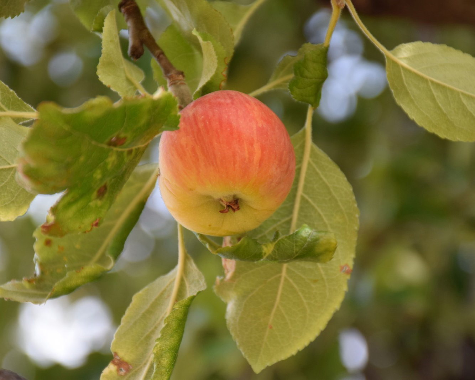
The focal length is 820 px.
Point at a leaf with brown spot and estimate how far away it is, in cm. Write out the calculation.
Pixel: (89, 154)
Edge pixels: (41, 193), (163, 92)
Apparent size = sqrt((163 - 41)^2 + (193 - 92)^2) = 158 px
Real size: about 5.6 cm
Distance from the camera = focal length * real size / apparent size = 820 * 5.6 / 158 = 29.1 cm
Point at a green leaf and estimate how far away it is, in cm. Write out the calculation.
Pixel: (294, 286)
Edge pixels: (252, 367), (336, 166)
Apparent size = sqrt((336 - 252)^2 + (367 - 166)^2) = 218 px
Real size: about 10.4 cm
Distance from the camera = focal length * real size / apparent size = 820 * 10.4 / 218 = 39.1 cm
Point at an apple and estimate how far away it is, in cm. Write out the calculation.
Pixel: (225, 164)
Edge pixels: (197, 231), (252, 97)
Apparent size = sqrt((252 - 197)^2 + (231 - 97)^2) = 145 px
Real size: about 5.7 cm
Distance from the camera = focal length * real size / apparent size = 820 * 5.7 / 145 = 32.2 cm
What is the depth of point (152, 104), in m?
0.293
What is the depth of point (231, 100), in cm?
33.2
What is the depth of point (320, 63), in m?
0.352
